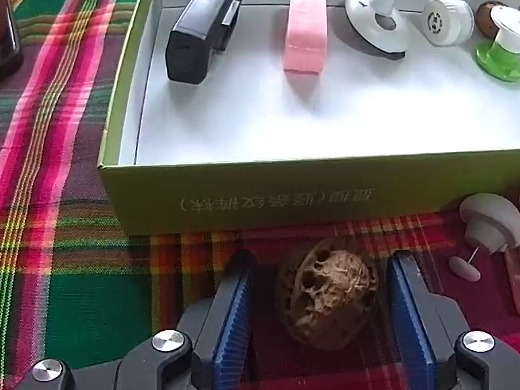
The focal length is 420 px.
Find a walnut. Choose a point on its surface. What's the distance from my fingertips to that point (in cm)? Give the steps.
Where the fingertips would meet: at (320, 265), depth ≈ 13.1 cm
Walnut: at (327, 294), depth ≈ 10.2 cm
Forward = object depth - fingertip depth = 10.2 - 13.1 = -2.9 cm
Right of the fingertips ≈ 0.2 cm
Down from the fingertips ≈ 0.0 cm
Total distance = sqrt(forward^2 + right^2 + down^2) = sqrt((-2.9)^2 + 0.2^2 + 0.0^2) = 2.9 cm
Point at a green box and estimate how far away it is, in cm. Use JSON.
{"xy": [356, 194], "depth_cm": 12.8}
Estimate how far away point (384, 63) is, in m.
0.206
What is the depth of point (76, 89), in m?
0.167
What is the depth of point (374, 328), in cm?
12.1
